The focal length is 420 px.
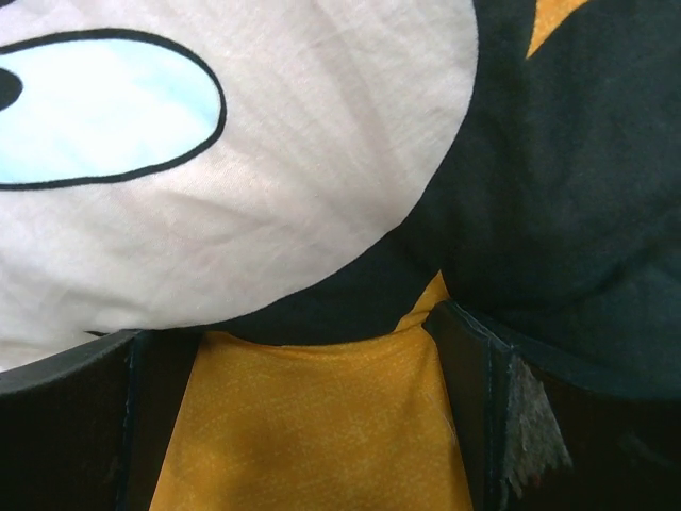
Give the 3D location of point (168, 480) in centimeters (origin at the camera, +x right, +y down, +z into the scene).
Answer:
(-5.2, 6.6, 12.4)

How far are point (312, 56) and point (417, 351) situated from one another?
0.091 meters

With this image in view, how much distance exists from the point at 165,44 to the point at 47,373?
0.268 feet

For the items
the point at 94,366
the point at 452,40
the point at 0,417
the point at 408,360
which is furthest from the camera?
the point at 408,360

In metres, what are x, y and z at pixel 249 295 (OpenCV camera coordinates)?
(-0.027, 0.011, 0.125)

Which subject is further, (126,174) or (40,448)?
(126,174)

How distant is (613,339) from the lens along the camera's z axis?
0.118 m

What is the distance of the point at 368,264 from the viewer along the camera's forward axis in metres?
0.127

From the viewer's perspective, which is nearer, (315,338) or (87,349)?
(87,349)

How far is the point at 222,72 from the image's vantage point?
106mm

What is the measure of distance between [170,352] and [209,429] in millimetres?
28

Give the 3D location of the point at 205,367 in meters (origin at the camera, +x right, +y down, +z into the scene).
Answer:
(-0.045, 0.036, 0.138)

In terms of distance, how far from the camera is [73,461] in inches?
3.02

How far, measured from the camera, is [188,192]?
111 mm

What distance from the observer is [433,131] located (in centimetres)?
11.4

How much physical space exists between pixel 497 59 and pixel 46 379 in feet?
0.404

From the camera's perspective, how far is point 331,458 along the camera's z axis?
0.397 ft

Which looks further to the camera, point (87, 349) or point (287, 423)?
point (287, 423)

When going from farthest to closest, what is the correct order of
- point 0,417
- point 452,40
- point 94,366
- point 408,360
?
point 408,360 > point 452,40 > point 94,366 > point 0,417

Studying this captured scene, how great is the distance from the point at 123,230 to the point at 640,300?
0.472ft

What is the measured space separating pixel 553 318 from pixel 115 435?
0.120m

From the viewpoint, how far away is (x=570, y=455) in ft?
0.224

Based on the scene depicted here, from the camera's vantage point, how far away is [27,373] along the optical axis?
0.076m
